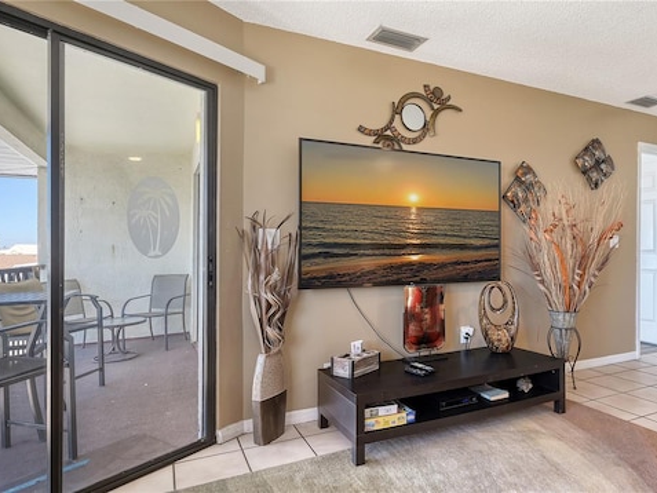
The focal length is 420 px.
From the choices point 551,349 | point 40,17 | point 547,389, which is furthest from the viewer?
point 551,349

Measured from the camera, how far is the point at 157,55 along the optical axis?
7.36 feet

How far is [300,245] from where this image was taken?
2.70 m

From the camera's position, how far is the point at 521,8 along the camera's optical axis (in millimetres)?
2379

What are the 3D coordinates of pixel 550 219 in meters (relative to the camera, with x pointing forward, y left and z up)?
(3.44, -1.87, 0.23)

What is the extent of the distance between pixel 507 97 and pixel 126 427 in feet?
11.6

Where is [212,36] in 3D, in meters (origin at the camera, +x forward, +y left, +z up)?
(2.45, 0.65, 1.19)

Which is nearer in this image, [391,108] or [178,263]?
[178,263]

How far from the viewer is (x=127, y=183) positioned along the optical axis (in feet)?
7.38

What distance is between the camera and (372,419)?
226 cm

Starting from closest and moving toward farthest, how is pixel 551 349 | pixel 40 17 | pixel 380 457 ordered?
pixel 40 17, pixel 380 457, pixel 551 349

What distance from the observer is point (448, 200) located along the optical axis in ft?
10.3

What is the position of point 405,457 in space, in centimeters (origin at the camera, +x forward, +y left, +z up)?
(226, -42, -114)

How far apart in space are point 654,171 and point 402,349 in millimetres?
3928

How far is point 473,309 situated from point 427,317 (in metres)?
0.59

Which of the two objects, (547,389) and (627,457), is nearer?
(627,457)

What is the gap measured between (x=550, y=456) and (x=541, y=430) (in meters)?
0.35

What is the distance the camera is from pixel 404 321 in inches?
112

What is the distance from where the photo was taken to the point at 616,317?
3.88 metres

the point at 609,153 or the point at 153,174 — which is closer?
the point at 153,174

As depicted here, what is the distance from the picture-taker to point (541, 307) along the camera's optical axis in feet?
11.6

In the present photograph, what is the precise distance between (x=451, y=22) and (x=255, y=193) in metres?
1.60

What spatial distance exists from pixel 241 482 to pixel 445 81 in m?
2.94
